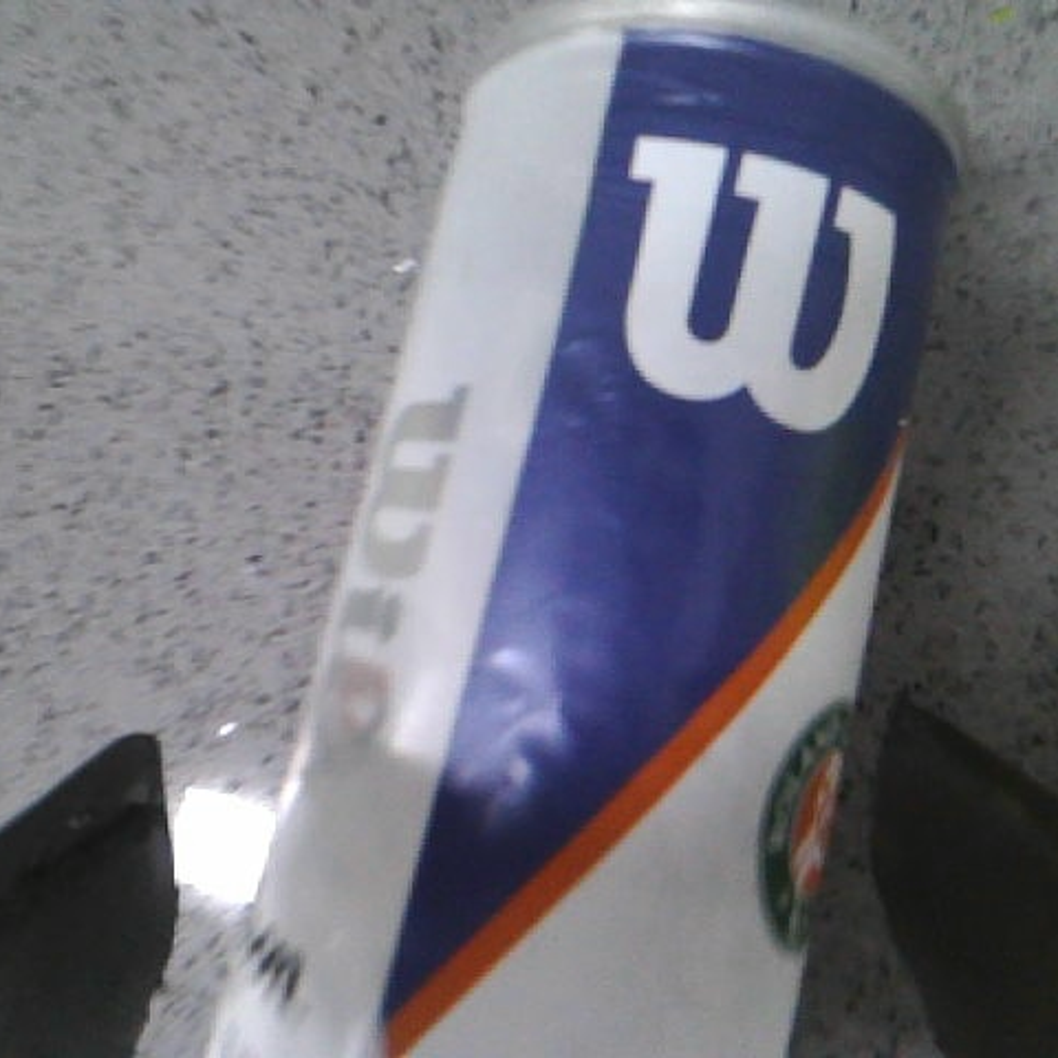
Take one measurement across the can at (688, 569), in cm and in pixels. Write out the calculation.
True span ≈ 6.6 cm
Edges: (364, 505), (872, 606)
Span in pixels = sqrt((872 - 364)^2 + (606 - 505)^2) = 518 px
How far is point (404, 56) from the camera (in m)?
0.223
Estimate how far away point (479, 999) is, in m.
0.116
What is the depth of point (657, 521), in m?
0.123
